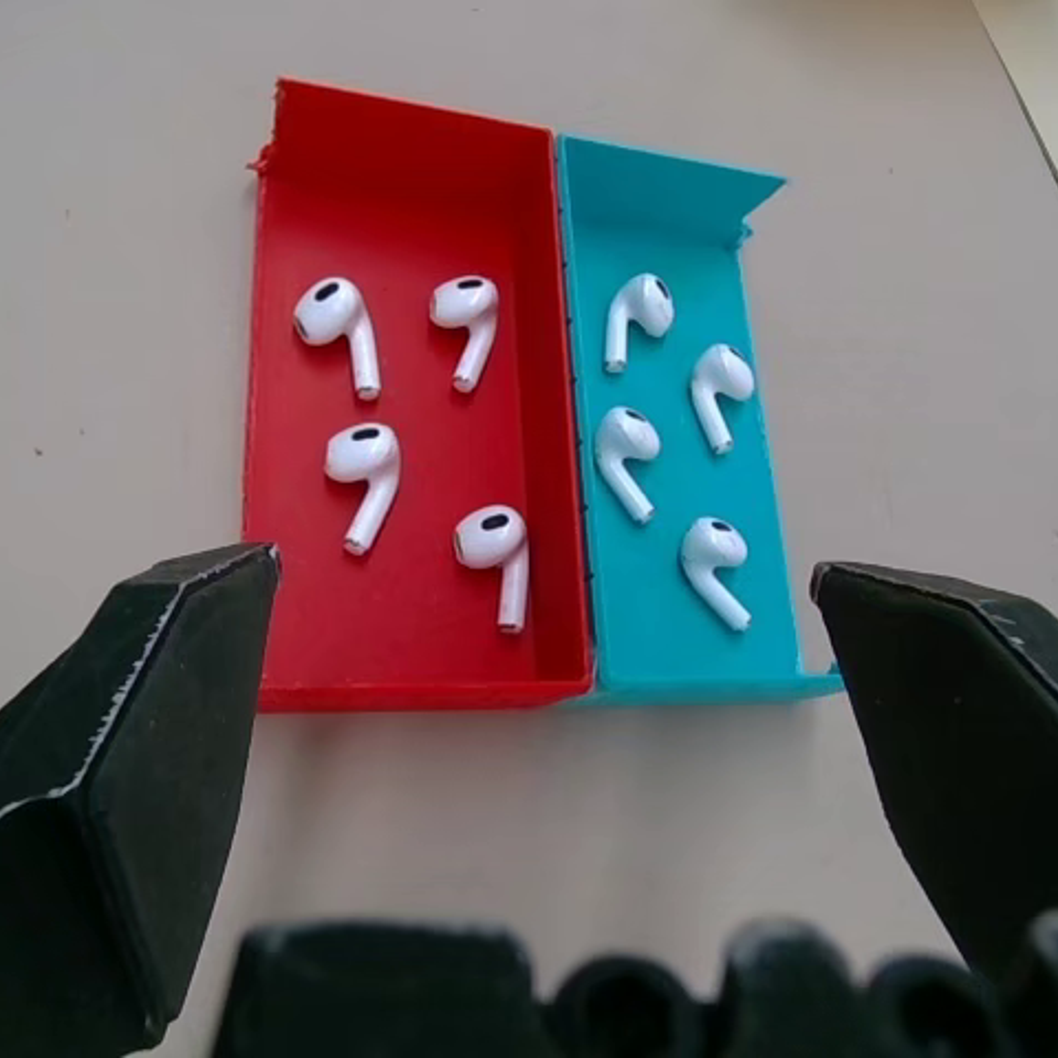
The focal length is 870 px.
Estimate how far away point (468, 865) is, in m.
0.195
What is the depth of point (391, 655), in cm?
20.3
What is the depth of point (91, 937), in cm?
6.2
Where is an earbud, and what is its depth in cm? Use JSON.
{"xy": [331, 314], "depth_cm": 21.6}
